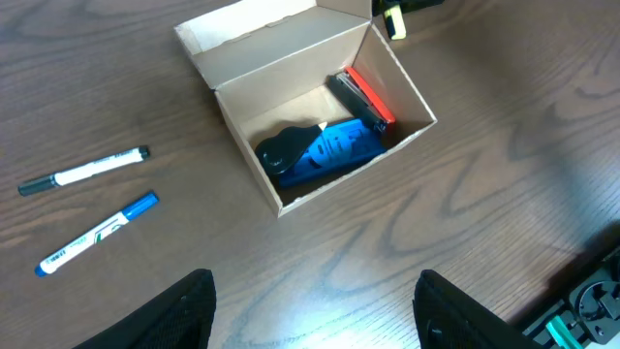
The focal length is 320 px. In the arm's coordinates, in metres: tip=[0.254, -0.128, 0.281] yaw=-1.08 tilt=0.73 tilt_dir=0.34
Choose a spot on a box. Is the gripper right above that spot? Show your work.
Box: at (267, 47)
Going straight down, the gripper lands at: (277, 265)
Offset right in the picture ≈ -0.024 m
Offset up in the picture ≈ 0.242 m
Picture right, in the arm's axes = (cos(yaw), sin(yaw)) = (cos(-1.08), sin(-1.08)) = (0.471, -0.882)
Picture up, in the arm's axes = (-sin(yaw), cos(yaw)) = (0.882, 0.471)
Move = offset right * picture right + offset up * picture up = -0.024 * (0.471, -0.882) + 0.242 * (0.882, 0.471) = (0.202, 0.135) m
New position = tip + move = (0.254, -0.128) + (0.202, 0.135) = (0.456, 0.007) m
Length of the move = sqrt(0.202^2 + 0.135^2) = 0.243 m
Lined up (within 0.02 m)? 0.243 >= 0.02, so no
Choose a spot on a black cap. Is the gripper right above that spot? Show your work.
Black cap: at (44, 183)
Going straight down, the gripper lands at: (277, 265)
Offset right in the picture ≈ -0.266 m
Offset up in the picture ≈ 0.084 m
Picture right, in the arm's axes = (cos(yaw), sin(yaw)) = (cos(-1.08), sin(-1.08)) = (0.471, -0.882)
Picture up, in the arm's axes = (-sin(yaw), cos(yaw)) = (0.882, 0.471)
Move = offset right * picture right + offset up * picture up = -0.266 * (0.471, -0.882) + 0.084 * (0.882, 0.471) = (-0.051, 0.274) m
New position = tip + move = (0.254, -0.128) + (-0.051, 0.274) = (0.203, 0.146) m
Length of the move = sqrt((-0.051)^2 + 0.274^2) = 0.279 m
Lined up (within 0.02 m)? 0.279 >= 0.02, so no
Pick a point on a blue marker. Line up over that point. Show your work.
Blue marker: at (137, 208)
Going straight down, the gripper lands at: (277, 265)
Offset right in the picture ≈ -0.162 m
Offset up in the picture ≈ 0.059 m
Picture right, in the arm's axes = (cos(yaw), sin(yaw)) = (cos(-1.08), sin(-1.08)) = (0.471, -0.882)
Picture up, in the arm's axes = (-sin(yaw), cos(yaw)) = (0.882, 0.471)
Move = offset right * picture right + offset up * picture up = -0.162 * (0.471, -0.882) + 0.059 * (0.882, 0.471) = (-0.024, 0.171) m
New position = tip + move = (0.254, -0.128) + (-0.024, 0.171) = (0.230, 0.043) m
Length of the move = sqrt((-0.024)^2 + 0.171^2) = 0.173 m
Lined up before the move (within 0.02 m)? 0.173 >= 0.02, so no
